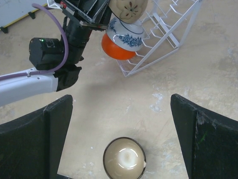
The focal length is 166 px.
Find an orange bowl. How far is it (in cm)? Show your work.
Pixel: (115, 50)
Edge pixels: (102, 41), (129, 59)
Size in the image = √((129 − 102)² + (59 − 41)²) = 32 px
Real size ≈ 9.4 cm
Depth = focal length × real size ÷ size in the image = 166 × 9.4 ÷ 32 = 48.8 cm
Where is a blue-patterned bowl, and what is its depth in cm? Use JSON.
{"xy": [125, 33], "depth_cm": 41.9}
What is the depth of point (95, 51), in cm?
60.6
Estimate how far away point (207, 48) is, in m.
0.509
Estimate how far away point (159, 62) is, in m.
0.533
